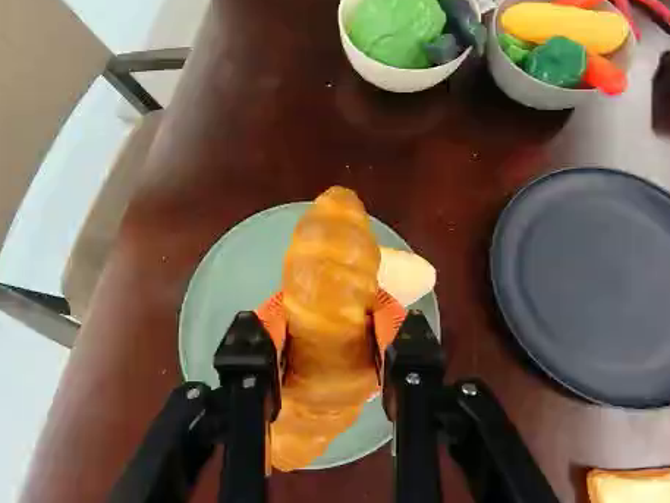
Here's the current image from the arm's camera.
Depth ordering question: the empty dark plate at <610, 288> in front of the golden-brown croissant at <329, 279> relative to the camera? no
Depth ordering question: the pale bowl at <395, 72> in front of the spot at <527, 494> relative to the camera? no
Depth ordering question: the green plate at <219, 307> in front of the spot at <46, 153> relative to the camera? yes
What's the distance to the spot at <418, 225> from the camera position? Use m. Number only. 0.397
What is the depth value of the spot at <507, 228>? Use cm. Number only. 38.0
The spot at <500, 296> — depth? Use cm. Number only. 35.6
